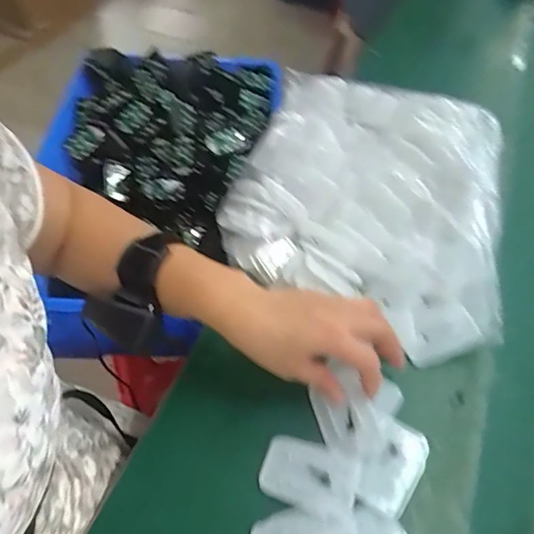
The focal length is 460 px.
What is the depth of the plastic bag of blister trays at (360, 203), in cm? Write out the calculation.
Endpoints: (415, 91), (415, 366)
True size: about 29.3 cm
Size in pixels = 366 - 91 = 275 px
Distance = focal length * true size / size in pixels = 460 * 29.3 / 275 = 49.0 cm
